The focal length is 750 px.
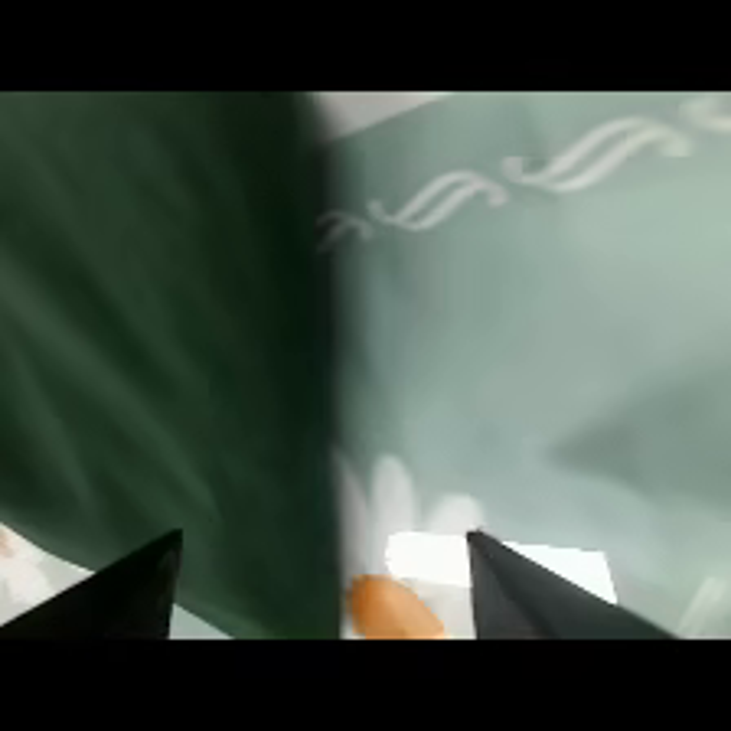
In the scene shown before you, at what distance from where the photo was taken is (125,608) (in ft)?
0.497

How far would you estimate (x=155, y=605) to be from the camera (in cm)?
17.2

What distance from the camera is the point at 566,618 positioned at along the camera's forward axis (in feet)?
0.465

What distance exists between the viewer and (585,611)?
0.468 feet

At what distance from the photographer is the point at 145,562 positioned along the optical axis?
0.169m

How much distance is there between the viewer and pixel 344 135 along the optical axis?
0.171m

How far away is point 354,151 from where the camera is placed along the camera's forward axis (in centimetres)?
17.1

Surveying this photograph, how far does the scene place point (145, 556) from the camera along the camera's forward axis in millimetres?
174
